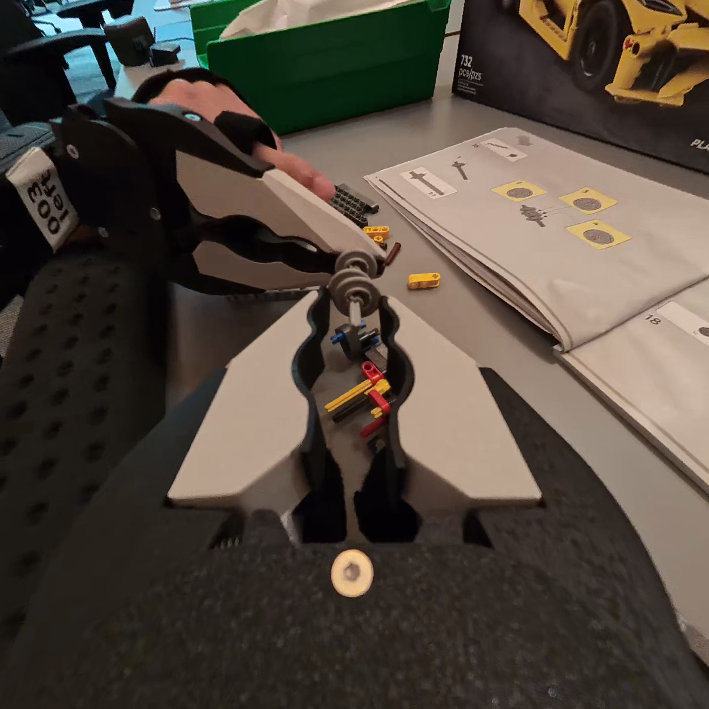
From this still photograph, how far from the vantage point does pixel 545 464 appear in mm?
70

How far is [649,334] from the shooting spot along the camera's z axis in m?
0.21

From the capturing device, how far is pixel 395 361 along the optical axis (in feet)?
0.34

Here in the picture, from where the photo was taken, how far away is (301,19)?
33.8cm

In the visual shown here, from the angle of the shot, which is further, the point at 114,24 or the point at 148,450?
the point at 114,24

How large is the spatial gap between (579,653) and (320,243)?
0.485 ft

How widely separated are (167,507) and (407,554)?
4.3cm

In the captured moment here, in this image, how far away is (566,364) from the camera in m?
0.21

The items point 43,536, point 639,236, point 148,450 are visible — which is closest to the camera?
point 148,450

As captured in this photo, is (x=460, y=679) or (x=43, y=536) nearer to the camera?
(x=460, y=679)

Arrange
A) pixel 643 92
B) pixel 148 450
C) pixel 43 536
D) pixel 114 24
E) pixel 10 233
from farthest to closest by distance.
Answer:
pixel 114 24, pixel 643 92, pixel 43 536, pixel 10 233, pixel 148 450

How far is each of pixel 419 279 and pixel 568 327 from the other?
10.1cm

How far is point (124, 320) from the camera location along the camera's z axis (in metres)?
0.23

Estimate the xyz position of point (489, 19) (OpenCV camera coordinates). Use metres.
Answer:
(0.151, -0.377, 0.364)

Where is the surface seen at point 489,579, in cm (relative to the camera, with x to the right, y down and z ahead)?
(1.9, 3.1, 5.1)

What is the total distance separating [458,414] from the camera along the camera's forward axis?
0.08m

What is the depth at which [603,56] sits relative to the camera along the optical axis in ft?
1.02

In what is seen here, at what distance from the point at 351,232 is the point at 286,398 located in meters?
0.10

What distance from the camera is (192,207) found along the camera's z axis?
0.587ft

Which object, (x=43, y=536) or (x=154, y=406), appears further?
(x=154, y=406)

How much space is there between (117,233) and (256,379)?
0.506 ft

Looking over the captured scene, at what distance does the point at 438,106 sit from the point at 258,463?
1.706 feet

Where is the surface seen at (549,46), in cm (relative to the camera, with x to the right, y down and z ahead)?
(20.1, -32.0, 33.7)
